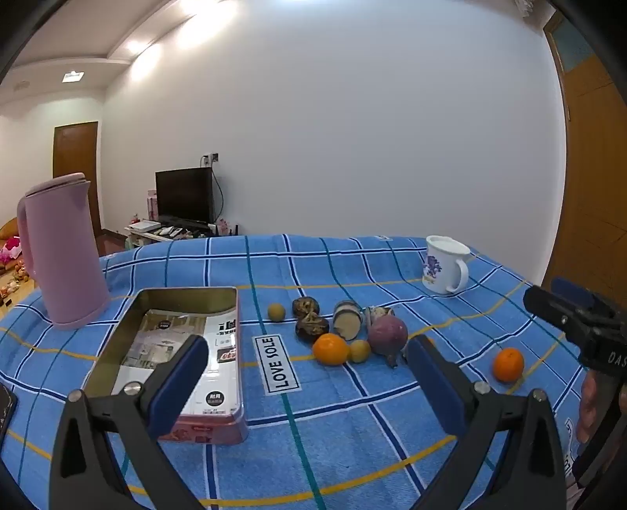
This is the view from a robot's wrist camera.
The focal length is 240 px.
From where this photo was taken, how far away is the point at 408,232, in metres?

1.301

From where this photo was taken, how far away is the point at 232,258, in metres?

0.424

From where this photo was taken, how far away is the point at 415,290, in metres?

0.424

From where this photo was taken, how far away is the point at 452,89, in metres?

0.877

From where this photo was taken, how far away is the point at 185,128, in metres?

1.673

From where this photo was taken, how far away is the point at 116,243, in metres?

2.673

